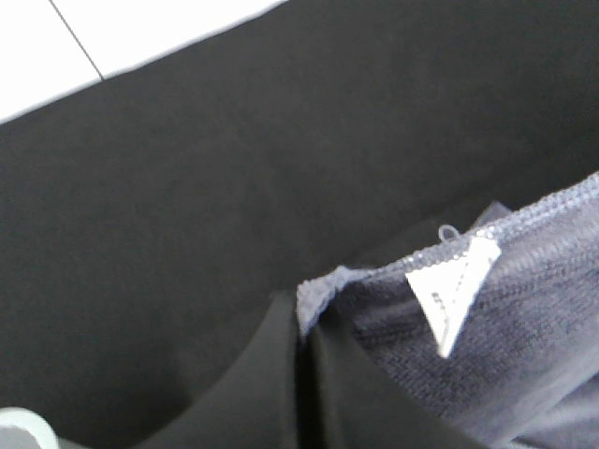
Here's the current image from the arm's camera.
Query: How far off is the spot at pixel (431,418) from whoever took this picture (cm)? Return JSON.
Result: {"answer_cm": 6.6}
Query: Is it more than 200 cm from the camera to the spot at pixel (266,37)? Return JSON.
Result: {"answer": false}
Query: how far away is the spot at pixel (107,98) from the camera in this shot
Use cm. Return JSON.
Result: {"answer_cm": 78.3}
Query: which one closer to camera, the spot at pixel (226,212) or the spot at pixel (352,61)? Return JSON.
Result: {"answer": "spot at pixel (226,212)"}
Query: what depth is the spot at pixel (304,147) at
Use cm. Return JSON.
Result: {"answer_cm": 62.9}
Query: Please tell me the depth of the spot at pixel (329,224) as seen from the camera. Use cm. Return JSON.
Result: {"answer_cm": 55.0}
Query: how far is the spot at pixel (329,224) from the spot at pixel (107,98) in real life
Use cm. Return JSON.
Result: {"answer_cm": 47.3}
